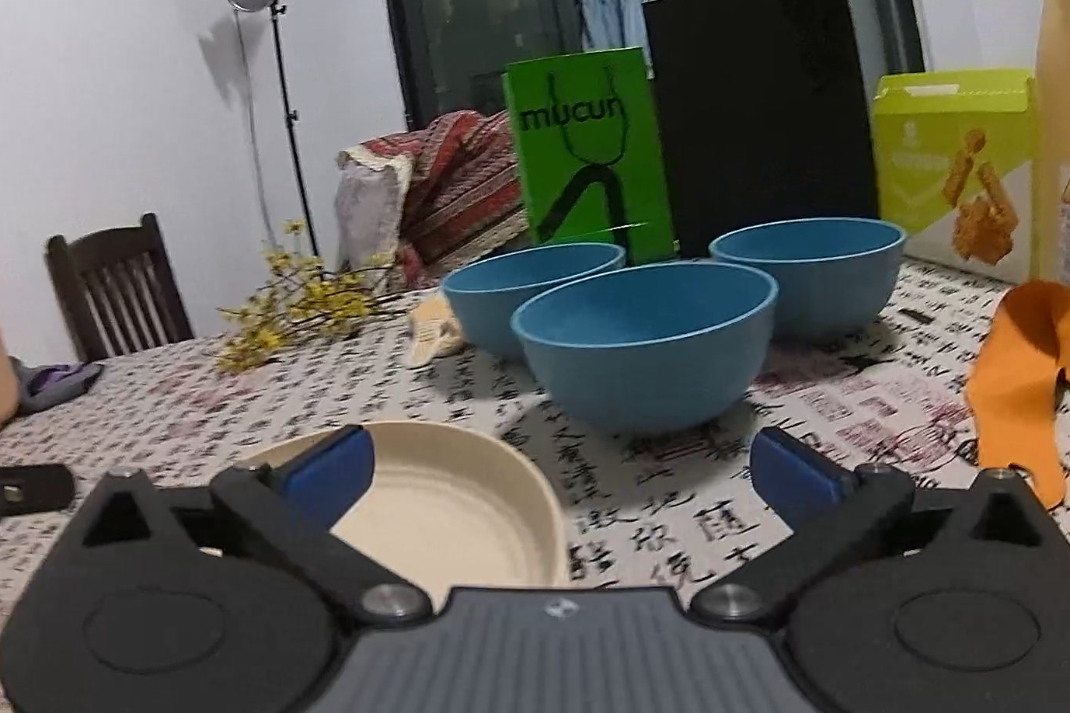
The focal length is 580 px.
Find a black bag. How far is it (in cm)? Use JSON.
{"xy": [758, 85], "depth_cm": 62.1}
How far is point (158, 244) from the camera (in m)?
1.174
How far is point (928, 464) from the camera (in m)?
0.232
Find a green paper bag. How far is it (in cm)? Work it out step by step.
Location: (582, 110)
Opposite edges: (520, 172), (660, 149)
Size in pixels = √((660 - 520)² + (172 - 149)²) = 142 px
Actual size ≈ 17.7 cm
Distance = focal length · actual size / size in pixels = 580 · 17.7 / 142 = 72.3 cm
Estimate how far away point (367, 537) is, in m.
0.240
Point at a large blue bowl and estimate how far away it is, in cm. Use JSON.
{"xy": [642, 349], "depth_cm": 25.9}
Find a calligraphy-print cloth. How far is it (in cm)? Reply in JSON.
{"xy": [663, 509], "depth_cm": 25.2}
